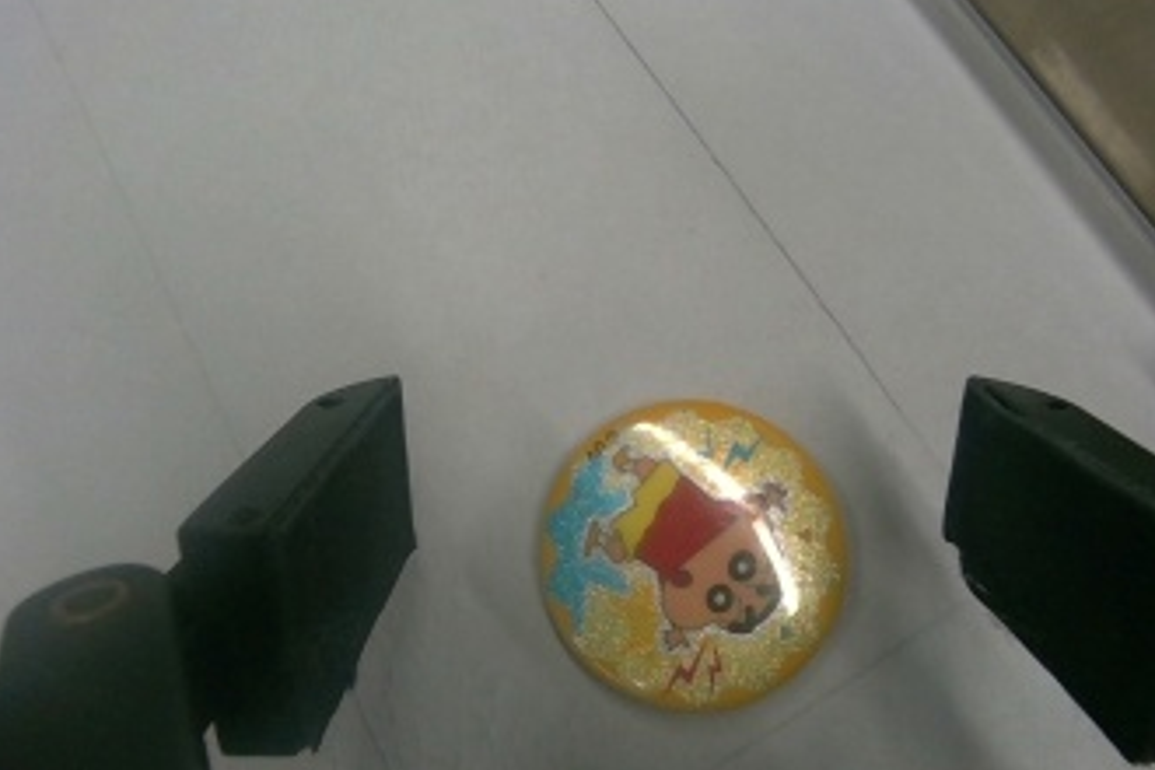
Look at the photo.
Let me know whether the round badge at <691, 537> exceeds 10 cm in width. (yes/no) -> No.
